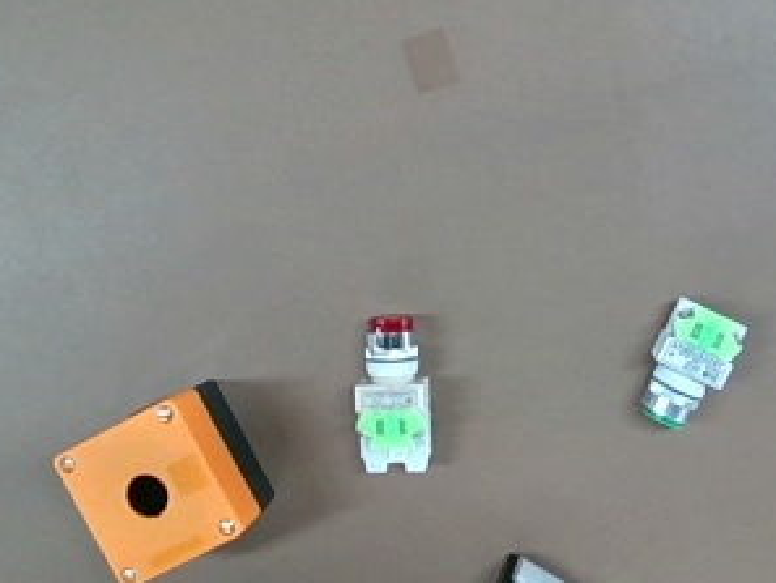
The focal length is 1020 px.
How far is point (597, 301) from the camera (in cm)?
54.4
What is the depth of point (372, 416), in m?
0.53
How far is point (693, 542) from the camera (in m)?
0.56
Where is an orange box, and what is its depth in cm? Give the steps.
Location: (171, 482)
Edge pixels: (89, 527), (246, 444)
Size in pixels = sqrt((246 - 89)^2 + (527 - 444)^2) = 178 px
Actual size: about 8.8 cm
Depth = focal length * actual size / size in pixels = 1020 * 8.8 / 178 = 50.4 cm
